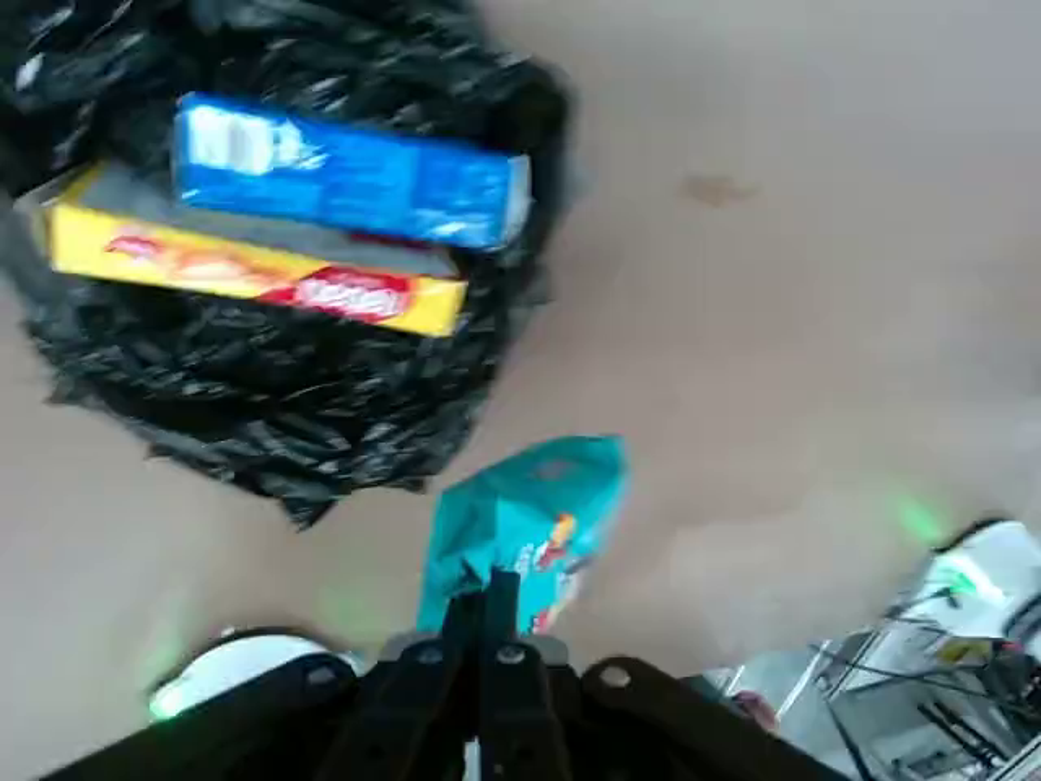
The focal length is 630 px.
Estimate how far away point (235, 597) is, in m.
0.590
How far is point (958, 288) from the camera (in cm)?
60.9
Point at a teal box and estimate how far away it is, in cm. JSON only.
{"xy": [531, 523], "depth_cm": 15.6}
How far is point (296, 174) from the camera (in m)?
0.325
